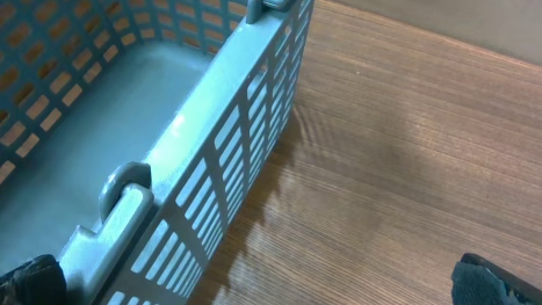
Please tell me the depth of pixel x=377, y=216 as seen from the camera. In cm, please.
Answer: Somewhere near 39.7 centimeters.
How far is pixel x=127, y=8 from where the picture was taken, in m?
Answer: Roughly 0.439 meters from the viewpoint.
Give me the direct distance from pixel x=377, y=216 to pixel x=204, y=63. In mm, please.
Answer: Roughly 273 millimeters in a straight line.
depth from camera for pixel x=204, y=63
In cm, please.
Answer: The camera is 46.9 centimeters from pixel x=204, y=63.
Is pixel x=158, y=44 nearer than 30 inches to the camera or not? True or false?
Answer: True
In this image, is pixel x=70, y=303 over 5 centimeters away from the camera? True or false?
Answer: True
